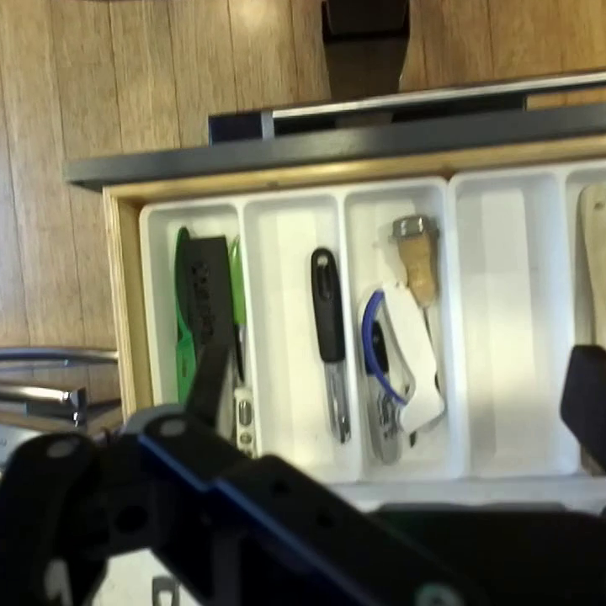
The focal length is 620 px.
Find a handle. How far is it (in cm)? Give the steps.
Position in the image: (321, 263)
Endpoints: (323, 247), (332, 363)
Apparent span = sqrt((332 - 323)**2 + (363 - 247)**2) = 116 px
Actual span ~ 10.9 cm
Depth = focal length * actual span / apparent span = 620 * 10.9 / 116 = 58.3 cm
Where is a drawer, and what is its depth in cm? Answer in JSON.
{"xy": [497, 192], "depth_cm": 56.4}
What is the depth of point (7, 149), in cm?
148.5
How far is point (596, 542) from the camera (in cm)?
9.1
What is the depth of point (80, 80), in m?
1.448
